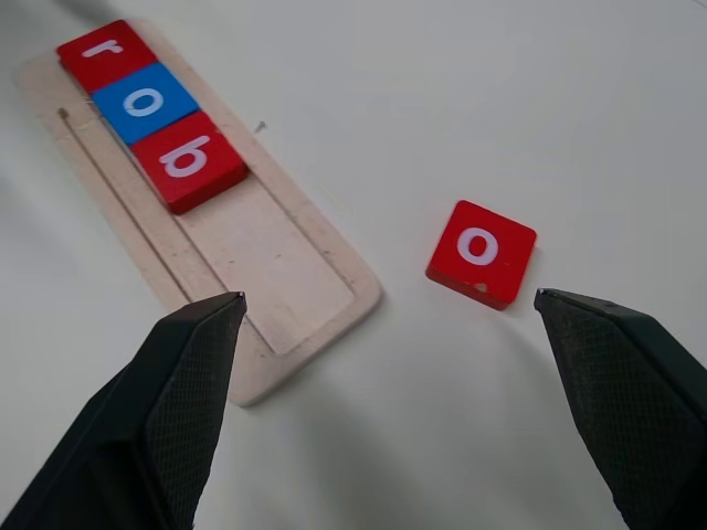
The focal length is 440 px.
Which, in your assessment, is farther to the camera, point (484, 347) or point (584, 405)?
point (484, 347)

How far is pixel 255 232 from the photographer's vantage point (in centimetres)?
15.5

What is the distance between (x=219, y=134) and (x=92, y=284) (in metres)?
0.069

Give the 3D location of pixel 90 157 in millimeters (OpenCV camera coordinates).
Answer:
(-97, -40, 164)

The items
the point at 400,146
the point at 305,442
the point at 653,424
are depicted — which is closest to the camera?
the point at 653,424

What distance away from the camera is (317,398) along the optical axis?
0.136 meters

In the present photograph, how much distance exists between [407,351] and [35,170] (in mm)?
154

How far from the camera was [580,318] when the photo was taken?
85 mm

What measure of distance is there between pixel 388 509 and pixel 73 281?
0.126 m

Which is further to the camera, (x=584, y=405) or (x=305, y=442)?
(x=305, y=442)

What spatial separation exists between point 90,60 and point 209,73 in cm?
4.6

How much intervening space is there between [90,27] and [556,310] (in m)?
0.223

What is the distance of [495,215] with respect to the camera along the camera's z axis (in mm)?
153

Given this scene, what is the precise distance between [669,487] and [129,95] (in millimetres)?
192

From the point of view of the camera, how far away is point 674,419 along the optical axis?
6.1 cm

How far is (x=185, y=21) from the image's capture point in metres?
0.199

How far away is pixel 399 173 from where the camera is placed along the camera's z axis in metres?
0.170

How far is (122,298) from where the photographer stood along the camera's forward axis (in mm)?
147

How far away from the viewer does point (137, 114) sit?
16.3 cm

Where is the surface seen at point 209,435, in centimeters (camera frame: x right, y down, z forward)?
(-2.5, 3.1, 7.9)

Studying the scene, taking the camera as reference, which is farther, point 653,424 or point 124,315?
point 124,315

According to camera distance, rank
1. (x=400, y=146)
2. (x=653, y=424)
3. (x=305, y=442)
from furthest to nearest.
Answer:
(x=400, y=146) > (x=305, y=442) > (x=653, y=424)

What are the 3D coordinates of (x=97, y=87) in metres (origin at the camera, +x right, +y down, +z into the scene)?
(-0.096, -0.068, 0.167)
